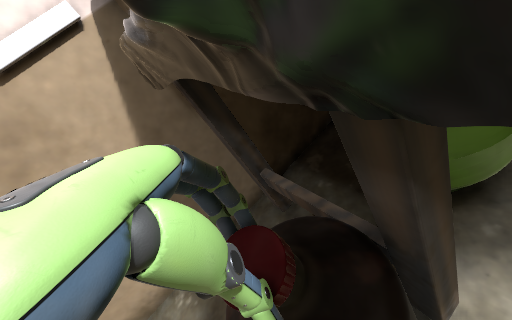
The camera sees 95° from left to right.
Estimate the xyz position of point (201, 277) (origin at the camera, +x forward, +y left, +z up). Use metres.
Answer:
(0.091, 0.021, -0.046)

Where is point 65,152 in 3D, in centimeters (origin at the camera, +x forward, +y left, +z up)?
(42.2, 34.5, 1.4)

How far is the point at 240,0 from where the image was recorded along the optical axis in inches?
3.08

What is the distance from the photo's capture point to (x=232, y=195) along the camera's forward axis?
0.185 meters

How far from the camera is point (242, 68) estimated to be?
0.110m

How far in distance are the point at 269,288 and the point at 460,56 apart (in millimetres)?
147

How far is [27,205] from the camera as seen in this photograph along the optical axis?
0.055 meters

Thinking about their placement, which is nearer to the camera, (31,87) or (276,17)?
(276,17)

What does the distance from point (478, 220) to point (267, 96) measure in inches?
18.65

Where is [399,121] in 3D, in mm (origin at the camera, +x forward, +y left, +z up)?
(115, -71, 19)

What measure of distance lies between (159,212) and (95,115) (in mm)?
453

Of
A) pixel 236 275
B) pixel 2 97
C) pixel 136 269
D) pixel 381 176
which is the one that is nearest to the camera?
pixel 136 269

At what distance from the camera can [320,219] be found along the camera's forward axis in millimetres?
273

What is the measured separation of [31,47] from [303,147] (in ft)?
2.089

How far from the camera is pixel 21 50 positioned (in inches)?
13.82

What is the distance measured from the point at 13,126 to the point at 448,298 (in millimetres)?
673

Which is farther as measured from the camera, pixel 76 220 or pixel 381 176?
pixel 381 176

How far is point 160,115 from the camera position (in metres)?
0.489

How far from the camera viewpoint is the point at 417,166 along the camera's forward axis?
139 millimetres

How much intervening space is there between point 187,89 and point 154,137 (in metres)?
0.156

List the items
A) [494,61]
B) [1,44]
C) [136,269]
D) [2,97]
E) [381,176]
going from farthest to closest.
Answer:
[2,97], [1,44], [381,176], [136,269], [494,61]

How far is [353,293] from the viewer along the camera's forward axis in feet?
0.640

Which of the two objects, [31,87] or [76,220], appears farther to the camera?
[31,87]
